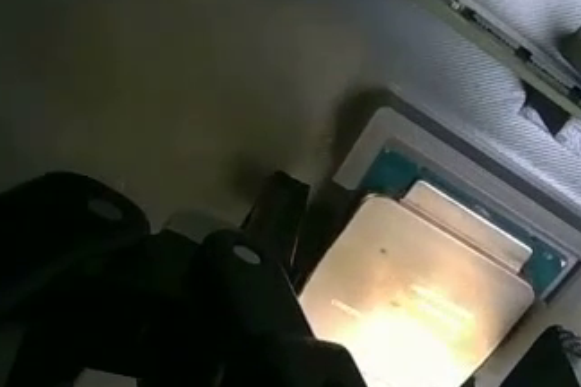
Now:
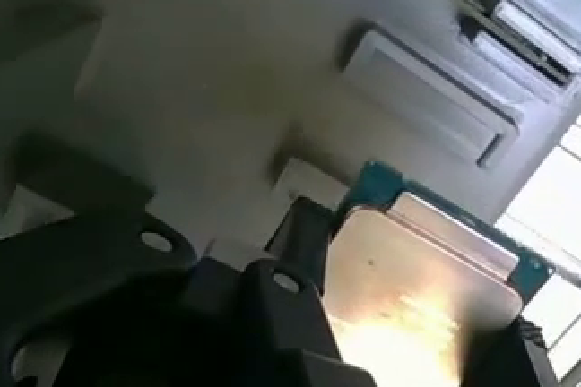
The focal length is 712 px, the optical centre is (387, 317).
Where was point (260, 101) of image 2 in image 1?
[209, 209]
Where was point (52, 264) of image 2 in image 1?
on the gripper
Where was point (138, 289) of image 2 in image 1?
on the gripper
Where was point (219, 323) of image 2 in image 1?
on the gripper
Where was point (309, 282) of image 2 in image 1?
on the gripper
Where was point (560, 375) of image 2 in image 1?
out of view
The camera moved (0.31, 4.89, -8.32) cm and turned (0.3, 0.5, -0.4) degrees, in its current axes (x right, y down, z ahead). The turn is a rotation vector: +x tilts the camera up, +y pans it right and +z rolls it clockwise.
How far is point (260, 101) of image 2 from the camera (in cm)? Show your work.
Match in image 1: (209, 209)
Lens distortion: small
With the camera's turn undone = (209, 209) rotated by (-0.3, -0.5, 0.4) degrees = (203, 211)
Disparity in y = 211 - 101 = 110 px
Pixels from centre = 211 - 317 = -106 px
Depth = (focal length × move down - pixels from centre × move ahead) / disparity = (712 × 4.89 - (-106) × (-8.32)) / 110 = (3481.68 - 881.92) / 110 = 2599.76 / 110 = 23.6 cm
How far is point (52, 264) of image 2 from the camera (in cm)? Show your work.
Match in image 1: it moves with the camera, so can't triangulate
Depth by eye ≈ 9.0 cm
